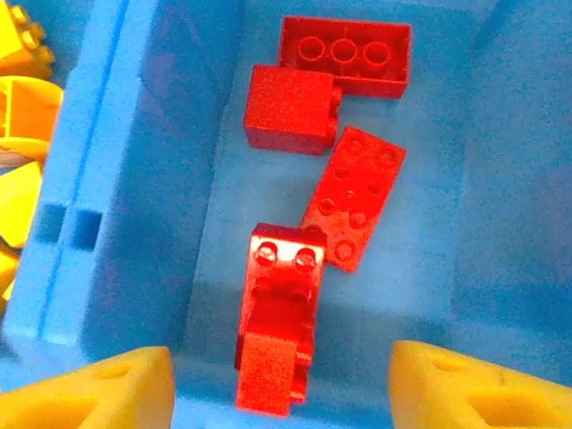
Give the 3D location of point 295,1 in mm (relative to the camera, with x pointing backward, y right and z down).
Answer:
(-256, 5, -118)

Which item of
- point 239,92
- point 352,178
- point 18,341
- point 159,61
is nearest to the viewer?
point 18,341

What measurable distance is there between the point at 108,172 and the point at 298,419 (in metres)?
0.111

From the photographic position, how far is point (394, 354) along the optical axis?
3.60 inches

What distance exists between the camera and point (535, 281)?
157 millimetres

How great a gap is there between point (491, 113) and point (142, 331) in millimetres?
176

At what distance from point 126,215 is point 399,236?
0.140 m

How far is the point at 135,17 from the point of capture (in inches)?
5.50

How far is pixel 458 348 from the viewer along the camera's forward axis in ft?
0.703

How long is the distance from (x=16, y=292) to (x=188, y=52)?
101 mm

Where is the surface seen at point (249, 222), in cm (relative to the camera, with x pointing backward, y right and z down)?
(-23.9, -1.9, 0.4)

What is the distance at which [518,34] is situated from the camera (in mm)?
195

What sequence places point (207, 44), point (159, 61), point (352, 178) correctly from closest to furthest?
point (159, 61)
point (207, 44)
point (352, 178)

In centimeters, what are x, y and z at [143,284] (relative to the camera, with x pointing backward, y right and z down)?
(-16.6, -5.0, 2.4)

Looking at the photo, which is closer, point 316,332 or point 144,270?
point 144,270

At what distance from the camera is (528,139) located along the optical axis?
0.175 m

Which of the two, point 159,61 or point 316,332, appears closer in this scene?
point 159,61

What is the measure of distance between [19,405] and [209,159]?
0.170 meters

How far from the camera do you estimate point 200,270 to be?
0.236 meters

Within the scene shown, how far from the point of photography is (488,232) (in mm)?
200

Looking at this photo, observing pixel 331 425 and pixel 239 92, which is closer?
pixel 331 425

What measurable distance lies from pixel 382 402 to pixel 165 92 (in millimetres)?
164

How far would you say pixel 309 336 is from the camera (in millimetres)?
177
